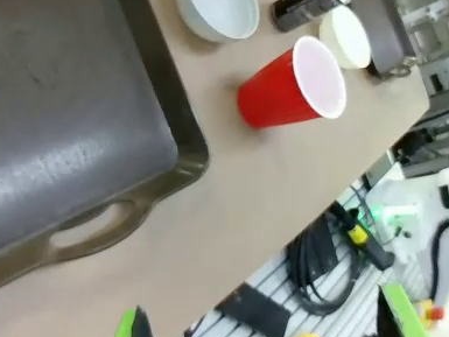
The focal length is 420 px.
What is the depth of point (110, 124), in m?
0.376
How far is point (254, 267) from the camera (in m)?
0.462
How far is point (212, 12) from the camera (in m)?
0.509
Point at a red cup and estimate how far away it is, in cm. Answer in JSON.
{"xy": [300, 86], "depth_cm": 43.5}
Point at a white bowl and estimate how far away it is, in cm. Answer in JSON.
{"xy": [217, 2], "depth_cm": 51.3}
